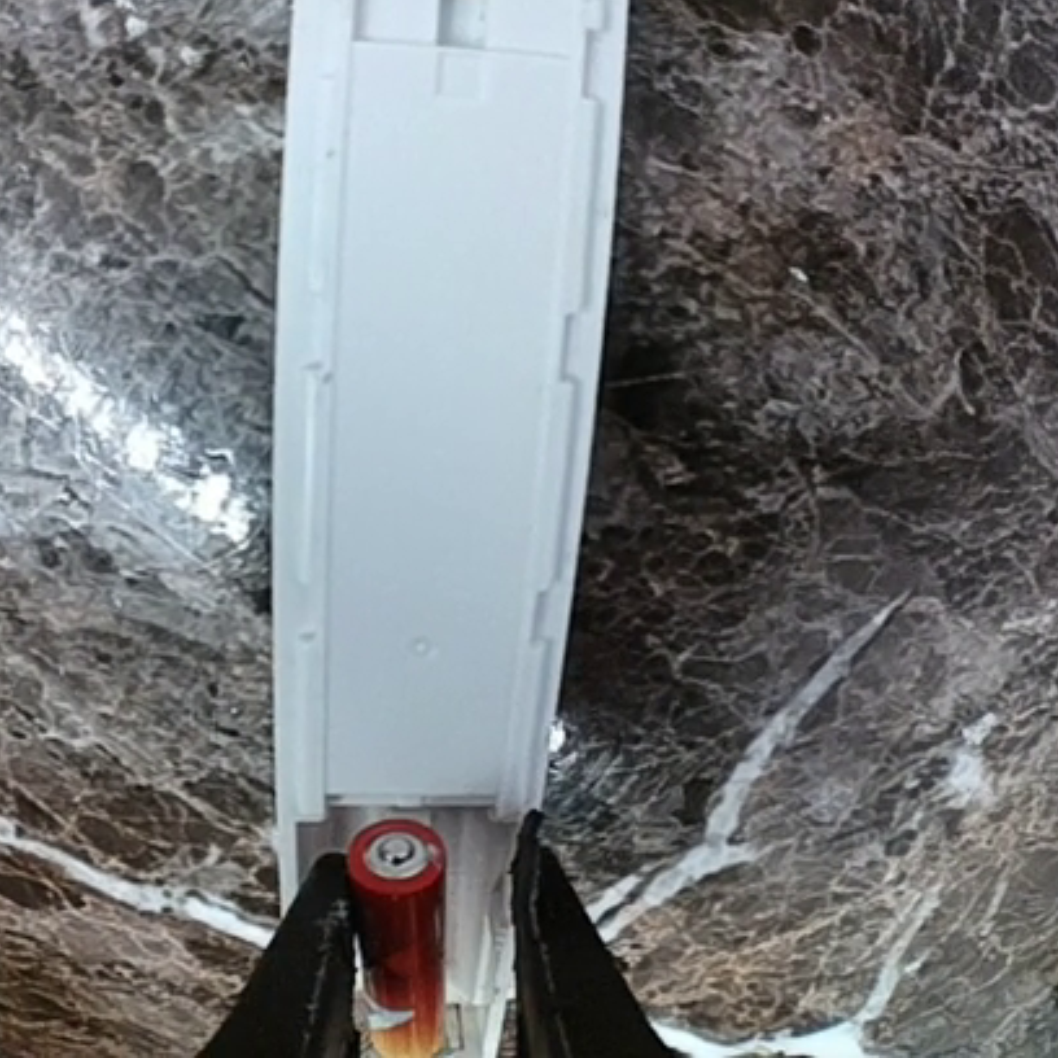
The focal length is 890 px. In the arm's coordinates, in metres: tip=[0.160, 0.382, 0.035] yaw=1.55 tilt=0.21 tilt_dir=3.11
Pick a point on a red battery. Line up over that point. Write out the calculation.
Red battery: at (398, 857)
Where the gripper would land: (432, 889)
Offset right in the picture: about -0.004 m
Offset up in the picture: about 0.011 m
Picture right, in the arm's axes = (cos(yaw), sin(yaw)) = (cos(1.55), sin(1.55)) = (0.021, 1.000)
Picture up, in the arm's axes = (-sin(yaw), cos(yaw)) = (-1.000, 0.021)
Move = offset right * picture right + offset up * picture up = -0.004 * (0.021, 1.000) + 0.011 * (-1.000, 0.021) = (-0.011, -0.004) m
Goal = tip + move = (0.160, 0.382) + (-0.011, -0.004) = (0.149, 0.378) m
Length of the move = sqrt((-0.011)^2 + (-0.004)^2) = 0.012 m
Lined up before moving (within 0.02 m)? 0.012 < 0.02, so yes
